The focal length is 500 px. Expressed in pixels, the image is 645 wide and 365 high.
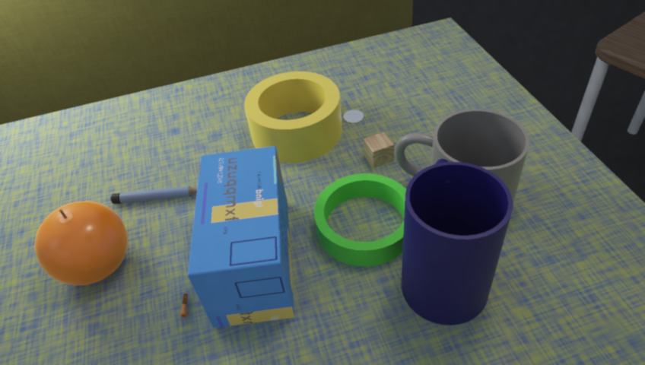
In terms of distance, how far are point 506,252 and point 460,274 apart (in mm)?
116

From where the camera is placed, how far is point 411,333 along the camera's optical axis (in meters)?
0.406

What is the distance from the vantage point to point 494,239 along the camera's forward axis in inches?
13.23

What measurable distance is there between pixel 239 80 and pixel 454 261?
0.434 meters

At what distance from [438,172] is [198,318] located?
0.236 m

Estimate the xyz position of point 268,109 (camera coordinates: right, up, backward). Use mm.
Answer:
(-63, 86, -597)

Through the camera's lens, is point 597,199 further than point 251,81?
No

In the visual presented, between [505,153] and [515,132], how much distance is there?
0.100ft

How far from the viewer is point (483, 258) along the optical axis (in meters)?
0.346

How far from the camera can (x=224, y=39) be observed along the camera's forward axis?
836 millimetres

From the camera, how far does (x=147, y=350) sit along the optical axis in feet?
1.361

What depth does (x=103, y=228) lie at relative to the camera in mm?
435

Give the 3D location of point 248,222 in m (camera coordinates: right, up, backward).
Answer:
(-0.058, -0.031, -0.398)

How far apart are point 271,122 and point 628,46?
3.080 ft

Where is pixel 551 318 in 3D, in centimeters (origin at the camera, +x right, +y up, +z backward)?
(18.3, -10.9, -40.4)

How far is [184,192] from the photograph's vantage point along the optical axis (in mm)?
527

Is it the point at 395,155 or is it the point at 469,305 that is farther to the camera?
the point at 395,155

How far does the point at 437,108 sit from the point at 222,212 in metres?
0.314

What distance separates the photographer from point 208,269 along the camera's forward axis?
1.211 ft

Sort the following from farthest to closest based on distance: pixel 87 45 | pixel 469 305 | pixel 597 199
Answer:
pixel 87 45
pixel 597 199
pixel 469 305

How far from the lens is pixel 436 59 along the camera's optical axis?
67.4cm

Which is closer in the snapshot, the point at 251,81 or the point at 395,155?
the point at 395,155

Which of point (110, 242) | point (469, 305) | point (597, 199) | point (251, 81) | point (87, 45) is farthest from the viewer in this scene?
point (87, 45)
